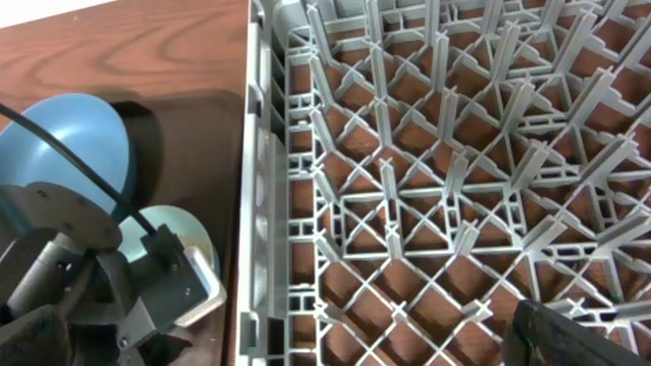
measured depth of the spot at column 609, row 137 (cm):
38.5
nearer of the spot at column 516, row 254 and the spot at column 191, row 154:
spot at column 516, row 254
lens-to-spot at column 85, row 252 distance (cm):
21.6
